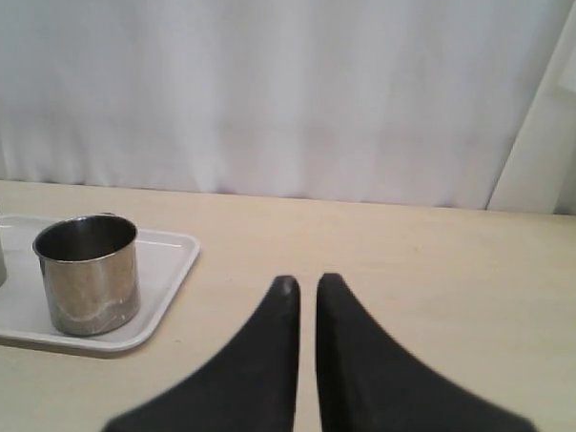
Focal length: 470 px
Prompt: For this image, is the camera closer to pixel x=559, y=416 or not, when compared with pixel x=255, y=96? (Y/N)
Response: Y

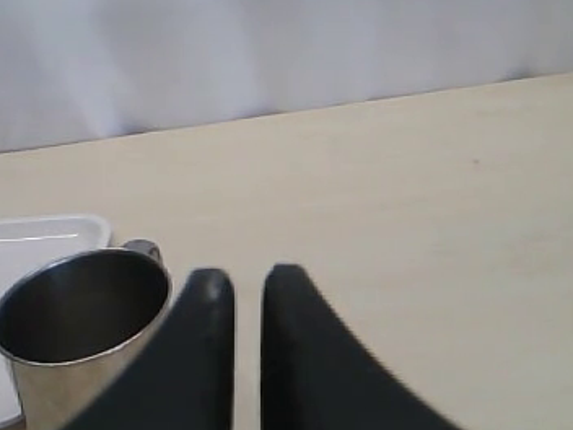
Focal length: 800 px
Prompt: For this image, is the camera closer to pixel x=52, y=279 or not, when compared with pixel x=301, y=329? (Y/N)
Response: N

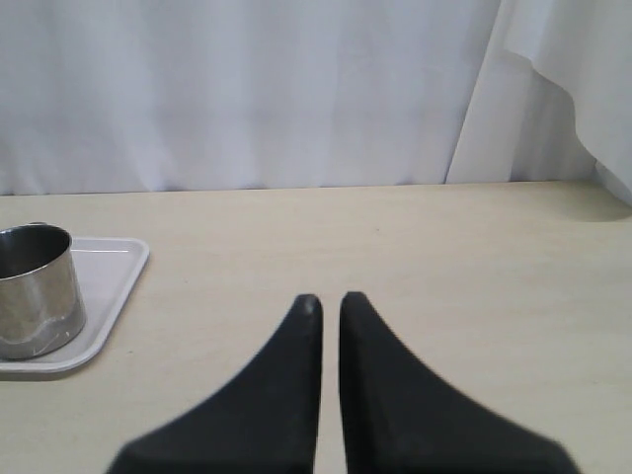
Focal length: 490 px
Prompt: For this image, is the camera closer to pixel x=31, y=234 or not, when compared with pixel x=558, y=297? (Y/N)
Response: Y

